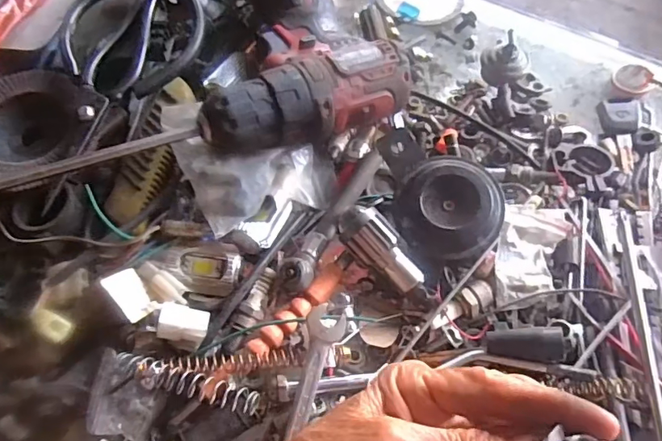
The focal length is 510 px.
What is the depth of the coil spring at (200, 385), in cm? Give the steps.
Opposite edges: (118, 361), (266, 405)
Physical span: about 8.9 cm
Span in the image = sqrt((266 - 118)^2 + (405 - 361)^2) = 154 px
Distance from the camera = focal length * physical span / span in the image = 510 * 8.9 / 154 = 29.5 cm
